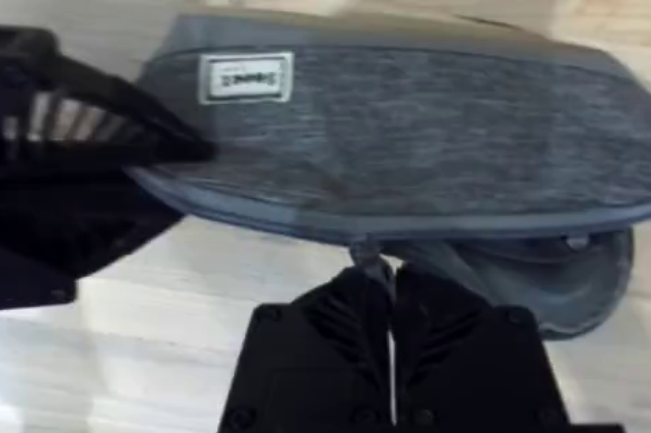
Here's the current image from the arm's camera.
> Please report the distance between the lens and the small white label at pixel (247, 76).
8.4 in
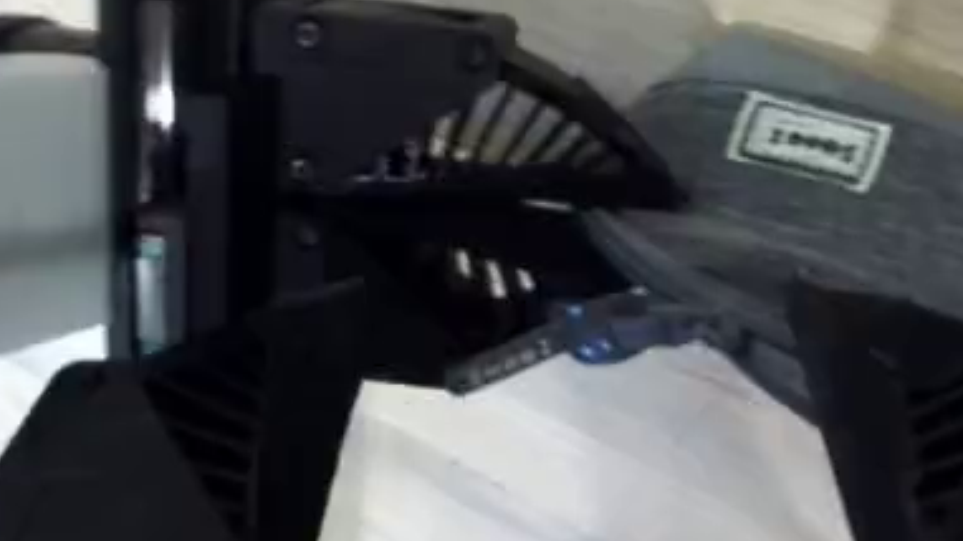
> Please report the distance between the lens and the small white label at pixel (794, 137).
9.2 in
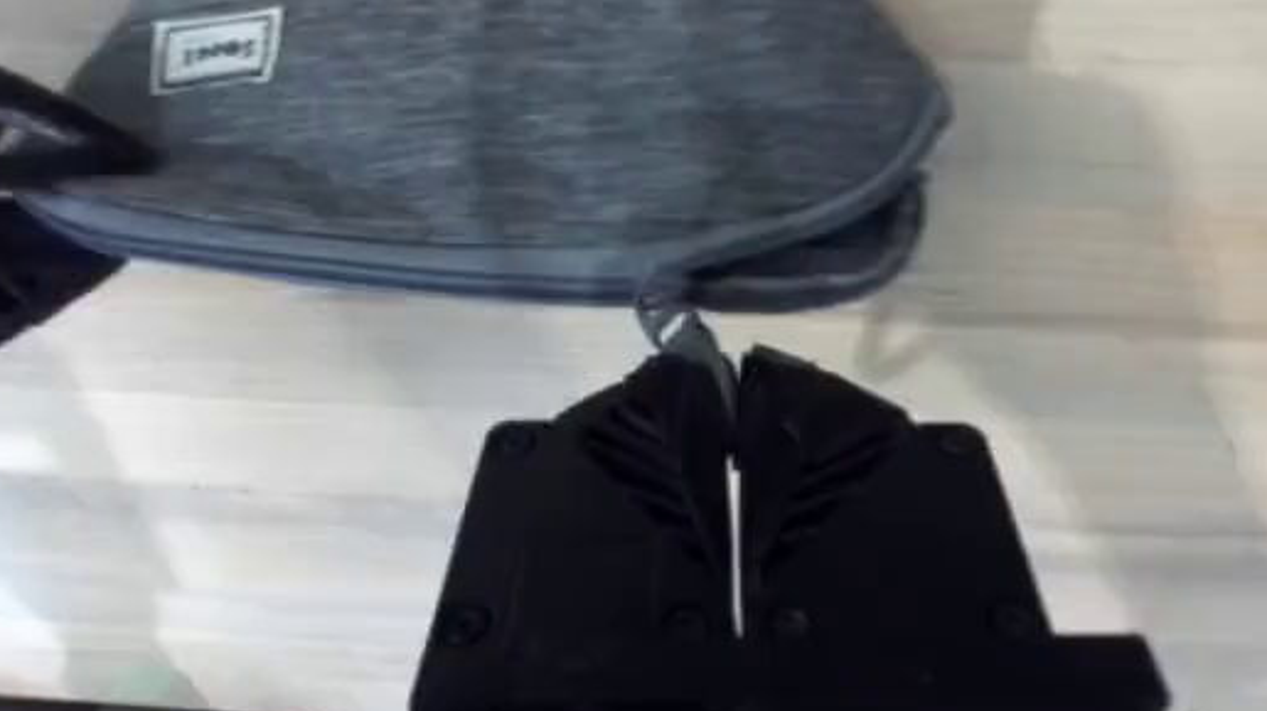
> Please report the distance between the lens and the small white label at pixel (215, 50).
9.2 in
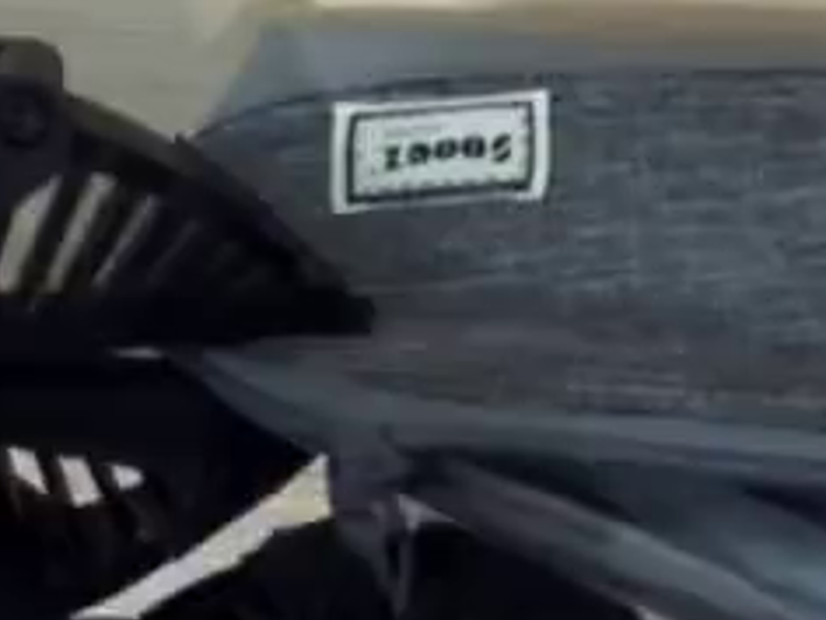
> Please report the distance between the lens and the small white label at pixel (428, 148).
8.5 in
